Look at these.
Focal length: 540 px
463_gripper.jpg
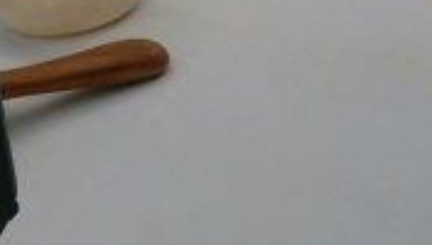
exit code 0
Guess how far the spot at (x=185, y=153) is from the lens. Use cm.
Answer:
23.3
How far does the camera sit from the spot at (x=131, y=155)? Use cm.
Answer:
23.6
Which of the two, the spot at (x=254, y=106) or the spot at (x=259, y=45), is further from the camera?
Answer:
spot at (x=259, y=45)
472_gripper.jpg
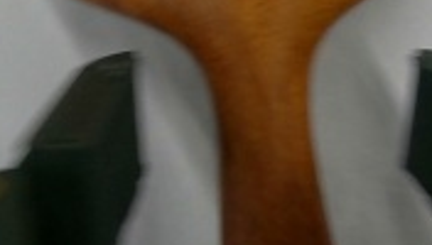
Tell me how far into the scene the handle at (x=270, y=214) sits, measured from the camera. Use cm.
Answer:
9.3
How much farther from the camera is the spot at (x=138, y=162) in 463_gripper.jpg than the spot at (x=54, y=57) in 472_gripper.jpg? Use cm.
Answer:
10.5
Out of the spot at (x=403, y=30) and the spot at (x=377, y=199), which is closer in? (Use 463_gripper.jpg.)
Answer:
spot at (x=377, y=199)
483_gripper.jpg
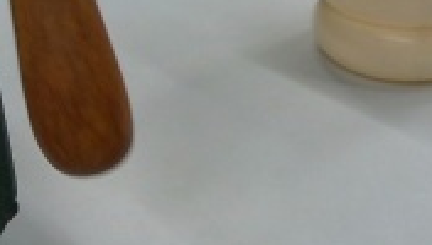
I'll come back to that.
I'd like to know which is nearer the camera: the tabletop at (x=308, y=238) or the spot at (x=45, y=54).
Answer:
spot at (x=45, y=54)
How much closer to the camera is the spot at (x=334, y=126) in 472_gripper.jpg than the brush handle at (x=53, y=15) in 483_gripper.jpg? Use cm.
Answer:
3.1
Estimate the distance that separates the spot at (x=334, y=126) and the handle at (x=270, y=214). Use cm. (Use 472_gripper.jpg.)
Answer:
3.4
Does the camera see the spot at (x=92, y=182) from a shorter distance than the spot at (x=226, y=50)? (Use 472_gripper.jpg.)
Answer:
Yes.
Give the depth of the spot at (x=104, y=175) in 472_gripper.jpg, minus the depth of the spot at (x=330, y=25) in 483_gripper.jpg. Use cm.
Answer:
-21.6
